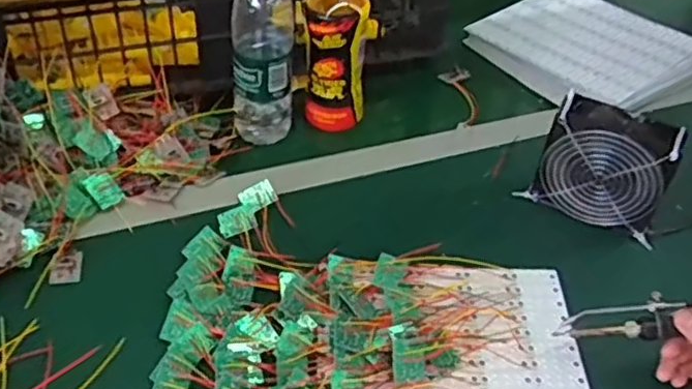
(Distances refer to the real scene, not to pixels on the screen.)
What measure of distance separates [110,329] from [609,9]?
0.82 m

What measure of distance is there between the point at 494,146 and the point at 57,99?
0.48 m

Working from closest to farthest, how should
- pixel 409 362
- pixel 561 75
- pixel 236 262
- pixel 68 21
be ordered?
pixel 409 362
pixel 236 262
pixel 68 21
pixel 561 75

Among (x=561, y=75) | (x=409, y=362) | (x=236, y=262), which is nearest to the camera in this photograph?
(x=409, y=362)

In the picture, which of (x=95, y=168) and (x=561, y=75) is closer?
(x=95, y=168)

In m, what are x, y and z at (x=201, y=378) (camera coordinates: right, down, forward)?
(-0.117, 0.148, 0.569)

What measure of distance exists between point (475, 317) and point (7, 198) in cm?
43.9

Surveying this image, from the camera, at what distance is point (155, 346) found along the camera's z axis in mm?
591

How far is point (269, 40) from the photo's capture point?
2.551ft

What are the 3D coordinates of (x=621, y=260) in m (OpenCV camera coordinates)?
(0.294, 0.070, 0.758)

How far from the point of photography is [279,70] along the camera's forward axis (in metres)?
0.74

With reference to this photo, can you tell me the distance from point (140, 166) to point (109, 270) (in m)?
0.13

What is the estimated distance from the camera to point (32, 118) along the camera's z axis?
72.6 cm

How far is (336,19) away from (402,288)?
29.0 centimetres

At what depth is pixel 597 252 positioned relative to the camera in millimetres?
753

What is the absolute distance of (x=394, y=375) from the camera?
1.887ft

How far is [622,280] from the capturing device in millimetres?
763

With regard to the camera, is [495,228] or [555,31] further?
[555,31]

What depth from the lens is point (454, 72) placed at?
3.016 ft

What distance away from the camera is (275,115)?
82.5cm

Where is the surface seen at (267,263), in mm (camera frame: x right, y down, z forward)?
(-73, 64, 659)

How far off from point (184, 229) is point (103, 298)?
101 millimetres
